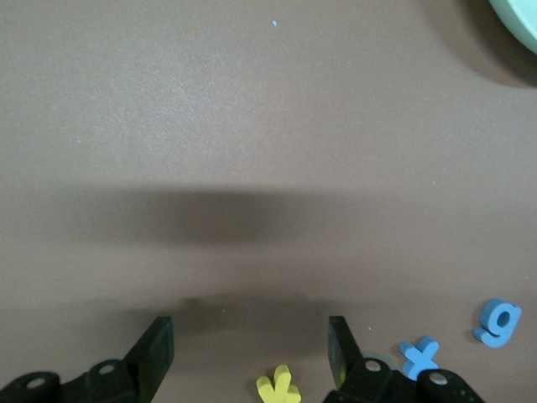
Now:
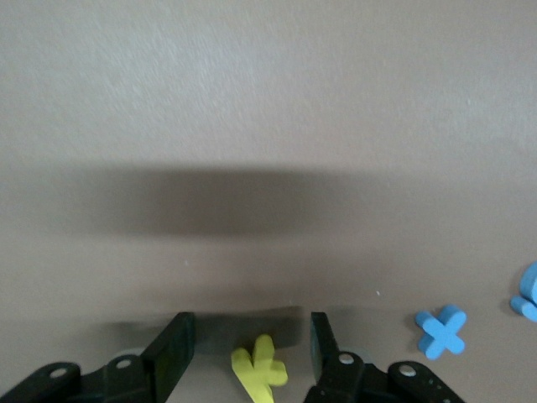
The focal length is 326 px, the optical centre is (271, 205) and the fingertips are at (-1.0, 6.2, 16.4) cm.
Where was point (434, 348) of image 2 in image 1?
[414, 371]
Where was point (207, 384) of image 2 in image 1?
out of view
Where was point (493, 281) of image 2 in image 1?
[459, 315]
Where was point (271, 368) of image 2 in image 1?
[288, 391]
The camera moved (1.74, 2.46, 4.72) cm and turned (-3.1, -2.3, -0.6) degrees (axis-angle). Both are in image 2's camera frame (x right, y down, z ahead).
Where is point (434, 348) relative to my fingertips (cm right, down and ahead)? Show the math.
In image 1: (414, 371)
Lens distortion: small, but there's too little parallax to triangulate reliably
Estimated depth ≈ 16.9 cm
Right of the camera = (x - centre x) × depth / focal length = (434 - 271) × 16.9 / 326 = 8.4 cm
Down from the camera = (y - centre y) × depth / focal length = (348 - 205) × 16.9 / 326 = 7.4 cm
Offset = (right, down, depth) - fingertips = (8.4, 7.4, 16.9) - (-1.0, 6.2, 16.4) = (9.4, 1.2, 0.5) cm
Is that point where the fingertips would close? no
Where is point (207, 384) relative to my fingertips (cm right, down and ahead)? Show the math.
In image 1: out of view, so can't triangulate
Estimated depth ≈ 15.8 cm
Right of the camera = (x - centre x) × depth / focal length = (207 - 271) × 15.8 / 326 = -3.1 cm
Down from the camera = (y - centre y) × depth / focal length = (384 - 205) × 15.8 / 326 = 8.7 cm
Offset = (right, down, depth) - fingertips = (-3.1, 8.7, 15.8) - (-1.0, 6.2, 16.4) = (-2.1, 2.5, -0.6) cm
Is that point where the fingertips would close? no
